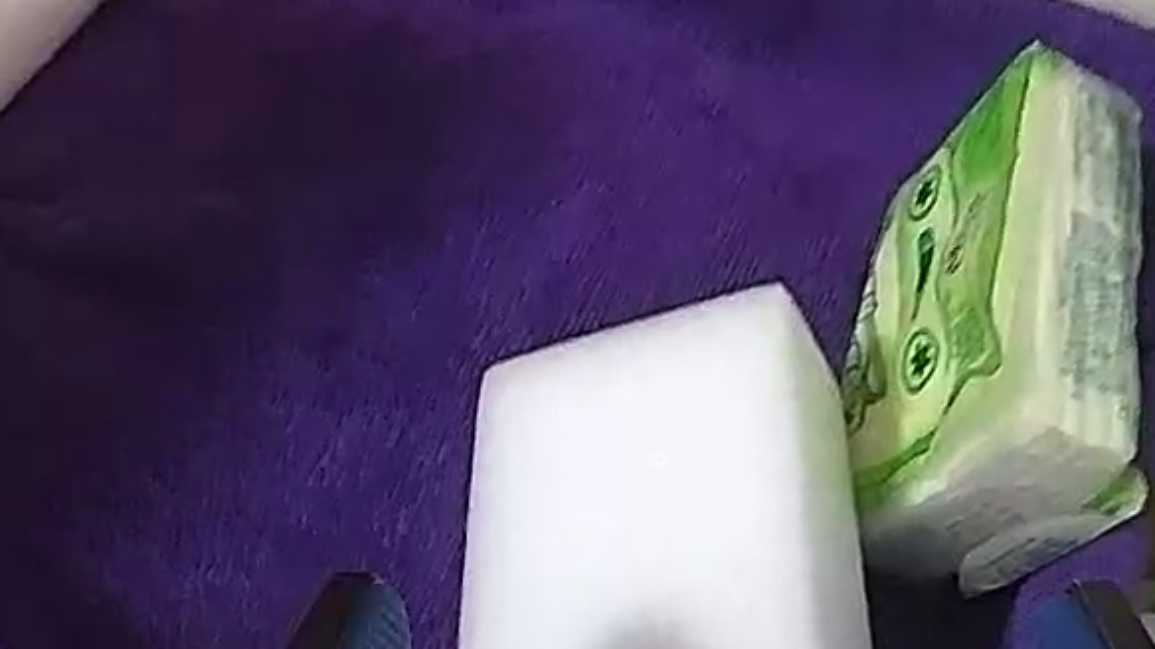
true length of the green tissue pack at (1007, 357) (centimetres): 8.0
